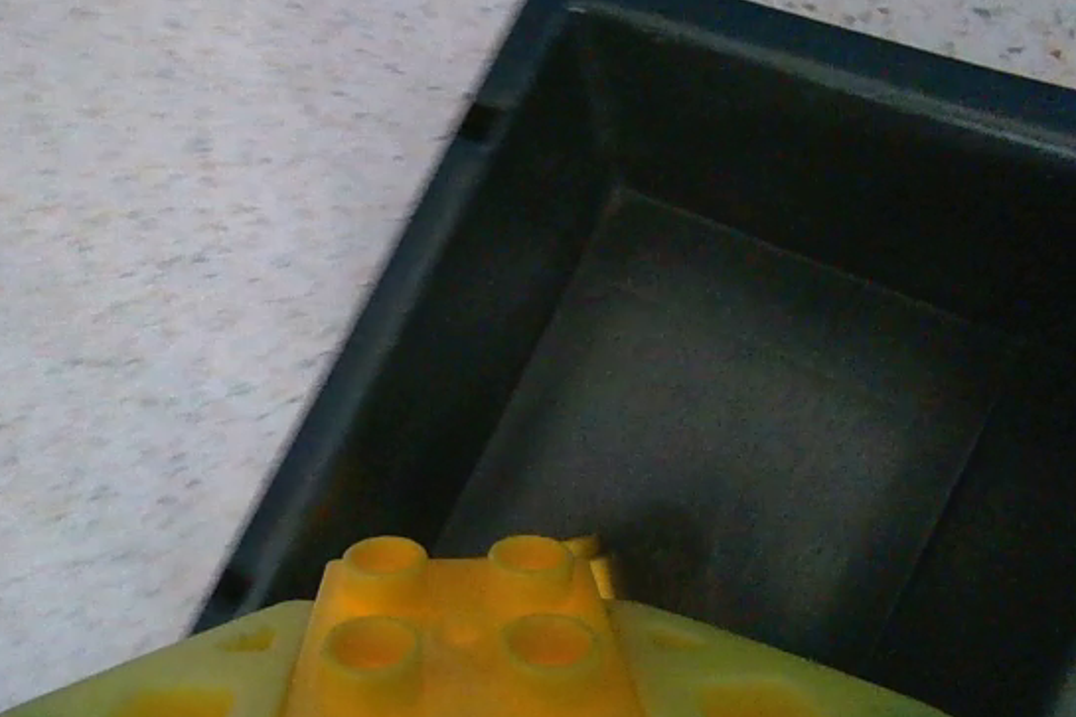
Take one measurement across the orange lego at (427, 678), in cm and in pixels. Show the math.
Actual size ≈ 3.1 cm
Edge pixels: (293, 678), (630, 678)
Size in pixels = 630 − 293 = 337 px
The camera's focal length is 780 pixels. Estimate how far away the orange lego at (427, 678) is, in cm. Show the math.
Distance = focal length × actual size / size in pixels = 780 × 3.1 / 337 = 7.2 cm
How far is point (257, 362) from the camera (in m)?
0.228
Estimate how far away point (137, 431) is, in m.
0.237
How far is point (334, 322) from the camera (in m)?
0.223
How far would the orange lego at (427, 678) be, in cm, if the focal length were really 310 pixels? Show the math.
Distance = focal length × actual size / size in pixels = 310 × 3.1 / 337 = 2.9 cm
